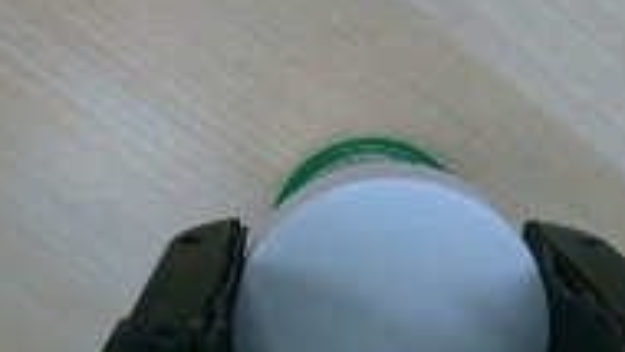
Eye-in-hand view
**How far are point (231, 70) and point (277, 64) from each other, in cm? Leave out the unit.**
0.9

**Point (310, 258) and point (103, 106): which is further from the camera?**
point (103, 106)

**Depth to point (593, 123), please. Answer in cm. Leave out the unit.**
13.9

